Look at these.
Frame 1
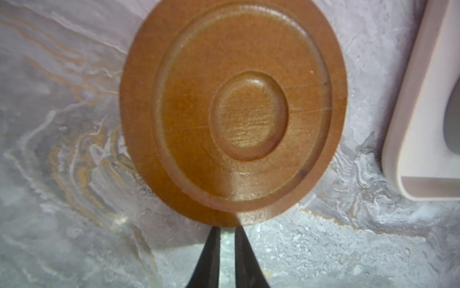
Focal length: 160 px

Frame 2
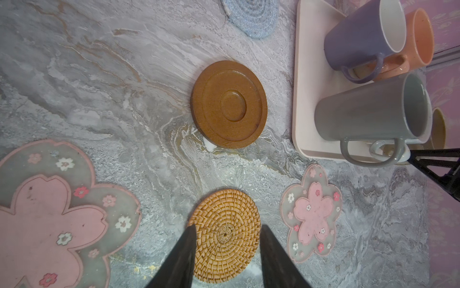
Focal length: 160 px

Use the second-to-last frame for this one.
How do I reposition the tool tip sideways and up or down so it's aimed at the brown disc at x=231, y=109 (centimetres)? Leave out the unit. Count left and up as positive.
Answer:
-0.2, 6.6
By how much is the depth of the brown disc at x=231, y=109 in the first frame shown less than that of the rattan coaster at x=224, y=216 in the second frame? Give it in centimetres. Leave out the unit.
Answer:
13.3
